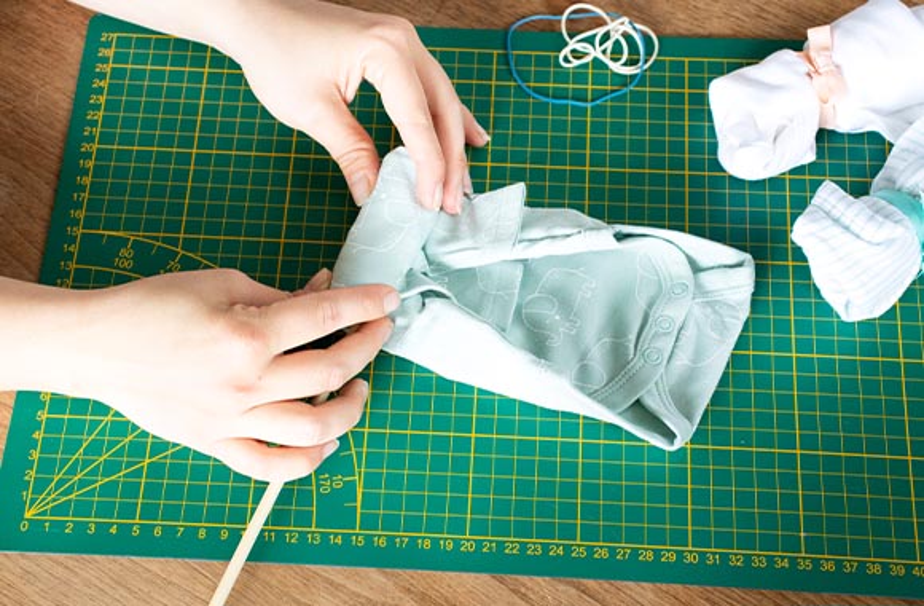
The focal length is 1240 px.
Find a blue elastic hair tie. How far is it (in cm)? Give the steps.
Pixel: (563, 99)
Endpoints: (507, 50), (642, 74)
Apparent span = √((642 - 507)² + (74 - 50)²) = 137 px
Physical span ≈ 7.1 cm
Distance = focal length · physical span / apparent span = 1240 · 7.1 / 137 = 64.3 cm
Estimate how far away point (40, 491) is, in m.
0.603
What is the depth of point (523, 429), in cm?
60.5
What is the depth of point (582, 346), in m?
0.590
